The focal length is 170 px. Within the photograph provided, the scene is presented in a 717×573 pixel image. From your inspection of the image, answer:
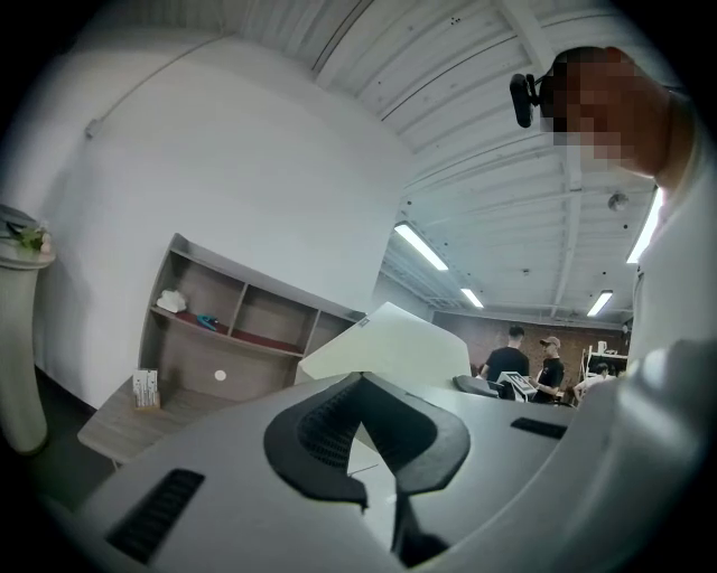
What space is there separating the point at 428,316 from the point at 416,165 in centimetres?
480.8

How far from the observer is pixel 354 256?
956 millimetres

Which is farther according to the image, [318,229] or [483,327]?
[483,327]

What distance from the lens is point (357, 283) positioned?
0.970m

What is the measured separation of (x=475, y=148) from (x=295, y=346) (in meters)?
2.028

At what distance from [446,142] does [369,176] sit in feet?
2.940

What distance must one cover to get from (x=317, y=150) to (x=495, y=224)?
221.9 centimetres

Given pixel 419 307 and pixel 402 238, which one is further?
pixel 419 307

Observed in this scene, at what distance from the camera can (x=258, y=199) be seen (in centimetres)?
65.3

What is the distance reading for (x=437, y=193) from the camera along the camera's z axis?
172.9 centimetres

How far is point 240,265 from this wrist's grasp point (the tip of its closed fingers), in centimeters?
72.1

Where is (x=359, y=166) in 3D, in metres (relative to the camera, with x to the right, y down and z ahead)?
(0.003, -0.798, 0.977)

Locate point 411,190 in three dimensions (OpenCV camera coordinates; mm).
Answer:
(642, -1164, 1834)

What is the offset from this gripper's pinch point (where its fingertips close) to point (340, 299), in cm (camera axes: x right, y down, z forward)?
(-10.8, 1.4, 79.1)

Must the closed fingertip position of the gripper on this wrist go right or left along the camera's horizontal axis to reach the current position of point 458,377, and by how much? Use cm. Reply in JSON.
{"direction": "right", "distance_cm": 15.0}

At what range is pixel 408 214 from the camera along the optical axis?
2259 mm

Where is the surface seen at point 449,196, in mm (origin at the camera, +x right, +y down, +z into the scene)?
(1065, -1060, 1699)

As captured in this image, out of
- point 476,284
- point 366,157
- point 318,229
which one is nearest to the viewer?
point 318,229

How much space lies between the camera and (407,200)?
79.82 inches

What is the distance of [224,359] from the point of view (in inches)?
22.39

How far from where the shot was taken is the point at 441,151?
123.6 cm

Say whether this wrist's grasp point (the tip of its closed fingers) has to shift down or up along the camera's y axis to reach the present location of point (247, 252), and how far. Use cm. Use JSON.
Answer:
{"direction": "up", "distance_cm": 20.0}

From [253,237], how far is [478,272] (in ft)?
12.234

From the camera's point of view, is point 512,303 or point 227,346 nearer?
point 227,346

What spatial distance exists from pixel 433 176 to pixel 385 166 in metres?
0.766

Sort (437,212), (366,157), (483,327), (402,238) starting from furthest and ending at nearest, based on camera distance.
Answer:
1. (483,327)
2. (402,238)
3. (437,212)
4. (366,157)

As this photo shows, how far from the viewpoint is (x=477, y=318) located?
4563 millimetres
